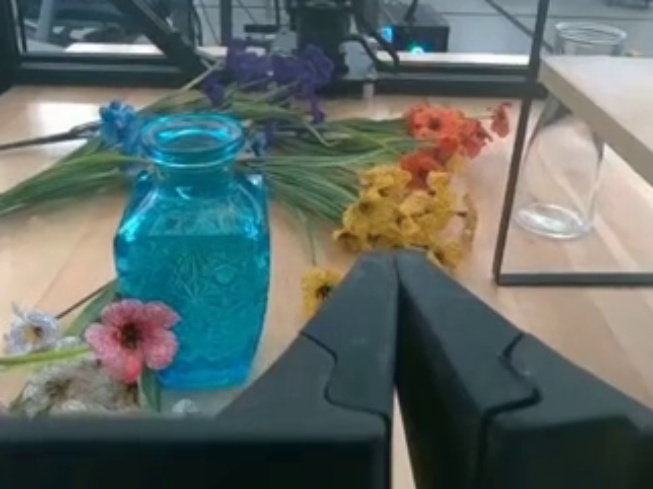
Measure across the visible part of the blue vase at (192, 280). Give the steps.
Physical size ~ 13.0 cm
Endpoints: (192, 114), (192, 388)
Size in the image = 388 - 114 = 274 px
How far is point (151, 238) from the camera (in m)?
0.274
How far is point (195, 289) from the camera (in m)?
0.284
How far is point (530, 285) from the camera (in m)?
0.412
